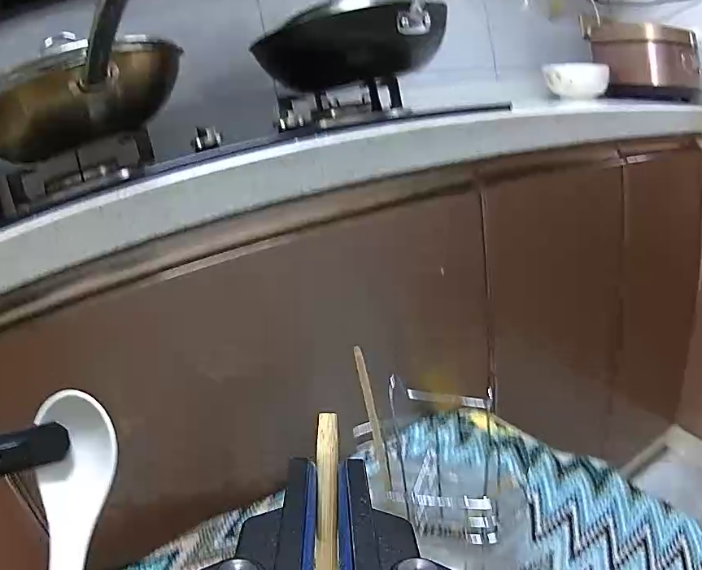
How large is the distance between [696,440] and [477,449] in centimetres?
80.6

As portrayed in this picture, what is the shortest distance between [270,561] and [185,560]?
430 mm

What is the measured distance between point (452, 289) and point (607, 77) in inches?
36.14

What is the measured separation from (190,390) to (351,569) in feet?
1.345

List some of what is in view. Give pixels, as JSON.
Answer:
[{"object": "clear holder", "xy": [437, 474]}]

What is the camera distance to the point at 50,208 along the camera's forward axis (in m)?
0.423

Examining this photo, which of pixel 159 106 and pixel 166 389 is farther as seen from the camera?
pixel 159 106

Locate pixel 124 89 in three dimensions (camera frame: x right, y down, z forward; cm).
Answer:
(-26.7, -24.4, 53.3)

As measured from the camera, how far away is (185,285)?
0.426 m

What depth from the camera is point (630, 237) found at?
0.705 metres

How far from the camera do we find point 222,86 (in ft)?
3.049

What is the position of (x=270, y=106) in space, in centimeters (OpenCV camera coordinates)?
(-16.1, -37.2, 98.2)

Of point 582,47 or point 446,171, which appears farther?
point 582,47

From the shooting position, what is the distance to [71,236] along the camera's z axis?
14.32 inches

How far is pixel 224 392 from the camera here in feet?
1.531

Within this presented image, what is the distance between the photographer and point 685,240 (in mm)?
797

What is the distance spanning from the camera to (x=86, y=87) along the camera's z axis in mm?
482

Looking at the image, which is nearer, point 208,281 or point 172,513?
point 208,281
